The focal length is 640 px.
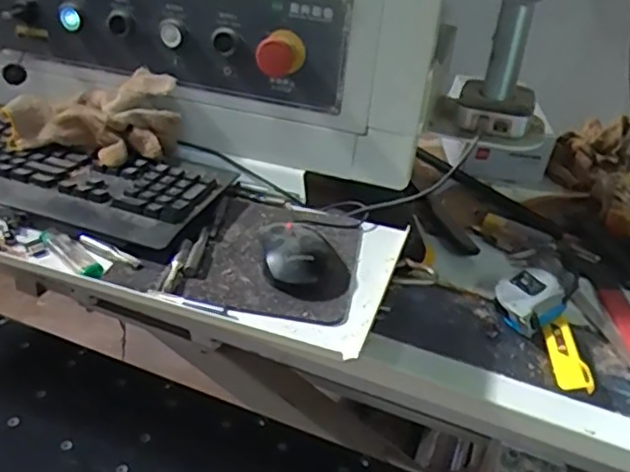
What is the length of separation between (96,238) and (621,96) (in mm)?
1976

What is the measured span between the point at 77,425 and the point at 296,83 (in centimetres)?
45.0

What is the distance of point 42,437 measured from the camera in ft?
2.264

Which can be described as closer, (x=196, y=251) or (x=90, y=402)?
(x=196, y=251)

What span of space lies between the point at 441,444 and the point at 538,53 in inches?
52.18

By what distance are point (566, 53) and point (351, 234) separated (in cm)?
176.2

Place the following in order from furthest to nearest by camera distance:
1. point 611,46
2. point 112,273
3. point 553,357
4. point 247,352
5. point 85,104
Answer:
point 611,46 > point 247,352 > point 85,104 > point 553,357 > point 112,273

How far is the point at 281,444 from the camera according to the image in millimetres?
716

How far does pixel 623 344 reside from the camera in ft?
2.280

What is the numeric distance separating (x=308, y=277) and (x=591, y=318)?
35.8cm

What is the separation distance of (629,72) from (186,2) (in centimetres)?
185.1

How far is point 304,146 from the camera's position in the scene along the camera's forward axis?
0.691 m

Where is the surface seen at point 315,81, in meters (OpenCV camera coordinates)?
(0.001, -0.158, 0.652)

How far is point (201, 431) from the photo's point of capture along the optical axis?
0.715 m

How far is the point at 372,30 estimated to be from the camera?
60.9 centimetres

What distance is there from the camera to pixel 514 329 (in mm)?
694

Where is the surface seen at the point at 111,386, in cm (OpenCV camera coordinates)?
(-24.8, 18.3, 76.5)

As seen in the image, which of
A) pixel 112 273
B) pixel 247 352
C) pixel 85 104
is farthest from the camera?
pixel 247 352

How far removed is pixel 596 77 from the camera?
212.6cm

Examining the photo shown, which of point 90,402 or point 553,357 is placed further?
point 90,402

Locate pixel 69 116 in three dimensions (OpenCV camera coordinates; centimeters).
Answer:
(-27.3, -13.4, 70.0)

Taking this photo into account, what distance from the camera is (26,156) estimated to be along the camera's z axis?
0.682 metres

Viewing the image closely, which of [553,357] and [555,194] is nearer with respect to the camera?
[553,357]
